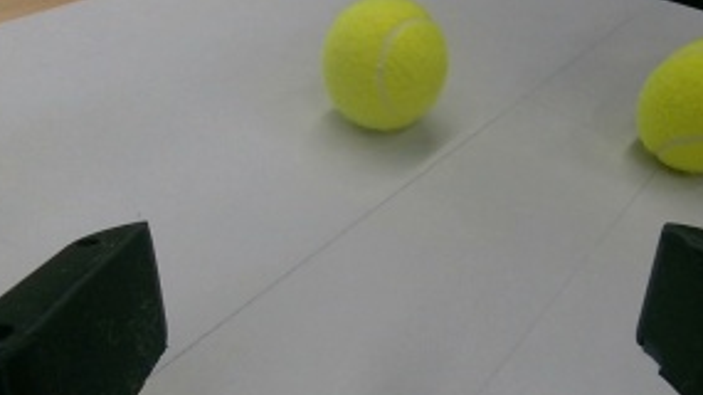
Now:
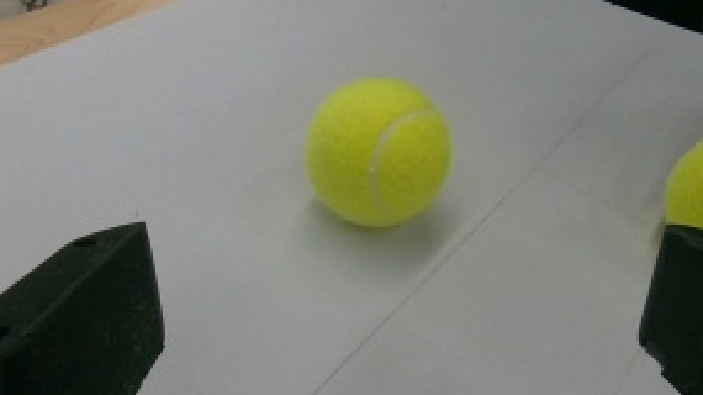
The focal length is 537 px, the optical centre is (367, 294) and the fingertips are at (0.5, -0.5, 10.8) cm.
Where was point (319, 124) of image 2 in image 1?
[335, 31]
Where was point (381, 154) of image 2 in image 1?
[387, 52]
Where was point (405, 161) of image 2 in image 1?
[408, 58]
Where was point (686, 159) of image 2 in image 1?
[654, 74]
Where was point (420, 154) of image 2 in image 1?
[421, 54]
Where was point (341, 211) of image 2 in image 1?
[353, 111]
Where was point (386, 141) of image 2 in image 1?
[392, 41]
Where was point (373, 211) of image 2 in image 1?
[380, 107]
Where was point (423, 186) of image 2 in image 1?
[423, 84]
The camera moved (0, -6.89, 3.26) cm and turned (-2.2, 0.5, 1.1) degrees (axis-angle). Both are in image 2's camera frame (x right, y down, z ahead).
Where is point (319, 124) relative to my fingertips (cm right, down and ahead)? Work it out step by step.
In image 1: (335, 31)
Lens distortion: small
Without the rotation = (335, 31) rotated by (2.2, -0.5, -1.1) degrees = (324, 5)
Shift in y = 5 − 124 = -119 px
Pixels from centre = 5 − 294 = -289 px
Depth = (focal length × move down − pixels from centre × move ahead) / shift = (537 × (-6.89) − (-289) × 3.26) / (-119) = (-3699.93 − (-942.14)) / (-119) = -2757.79 / (-119) = 23.2 cm
Right of the camera = (x − centre x) × depth / focal length = (319 − 367) × 23.2 / 537 = -2.1 cm
Down from the camera = (y − centre y) × depth / focal length = (124 − 294) × 23.2 / 537 = -7.3 cm
Offset = (right, down, depth) − fingertips = (-2.1, -7.3, 23.2) − (0.5, -0.5, 10.8) = (-2.6, -6.8, 12.4) cm
Is that point where the fingertips would close? no
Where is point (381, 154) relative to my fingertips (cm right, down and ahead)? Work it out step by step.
In image 1: (387, 52)
Lens distortion: small
Without the rotation = (387, 52) rotated by (2.2, -0.5, -1.1) degrees = (378, 27)
Shift in y = 27 − 154 = -127 px
Pixels from centre = 27 − 294 = -267 px
Depth = (focal length × move down − pixels from centre × move ahead) / shift = (537 × (-6.89) − (-267) × 3.26) / (-127) = (-3699.93 − (-870.42)) / (-127) = -2829.51 / (-127) = 22.3 cm
Right of the camera = (x − centre x) × depth / focal length = (381 − 367) × 22.3 / 537 = 0.6 cm
Down from the camera = (y − centre y) × depth / focal length = (154 − 294) × 22.3 / 537 = -5.8 cm
Offset = (right, down, depth) − fingertips = (0.6, -5.8, 22.3) − (0.5, -0.5, 10.8) = (0.1, -5.3, 11.5) cm
Is that point where the fingertips would close? no
